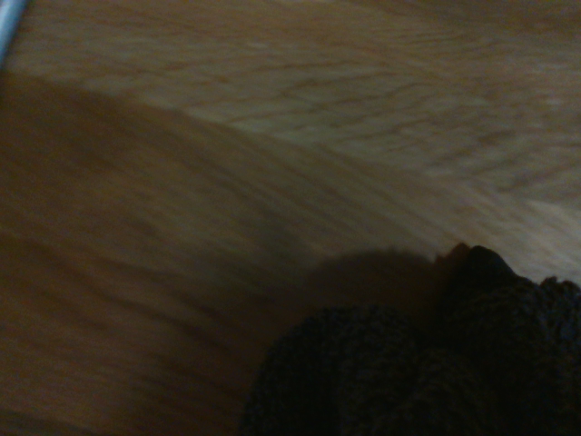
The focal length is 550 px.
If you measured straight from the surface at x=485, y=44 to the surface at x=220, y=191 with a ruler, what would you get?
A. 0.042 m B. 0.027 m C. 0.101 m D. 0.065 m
C. 0.101 m
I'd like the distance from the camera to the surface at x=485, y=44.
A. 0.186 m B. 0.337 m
A. 0.186 m
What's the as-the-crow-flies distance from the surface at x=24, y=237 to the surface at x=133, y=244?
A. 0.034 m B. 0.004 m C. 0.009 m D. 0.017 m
A. 0.034 m
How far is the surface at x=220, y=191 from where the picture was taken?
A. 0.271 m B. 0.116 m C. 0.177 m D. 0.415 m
C. 0.177 m
